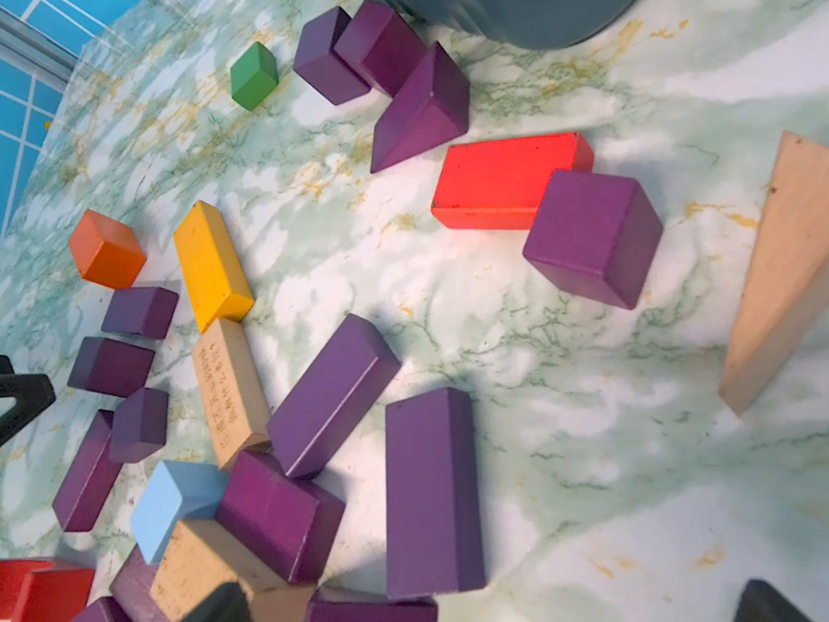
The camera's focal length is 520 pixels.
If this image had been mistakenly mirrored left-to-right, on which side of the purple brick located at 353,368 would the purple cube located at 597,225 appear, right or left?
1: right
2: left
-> 2
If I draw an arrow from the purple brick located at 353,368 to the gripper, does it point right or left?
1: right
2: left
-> 1
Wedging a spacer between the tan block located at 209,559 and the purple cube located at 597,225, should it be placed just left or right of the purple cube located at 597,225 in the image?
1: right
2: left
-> 2
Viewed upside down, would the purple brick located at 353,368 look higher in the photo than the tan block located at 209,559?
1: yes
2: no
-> 2
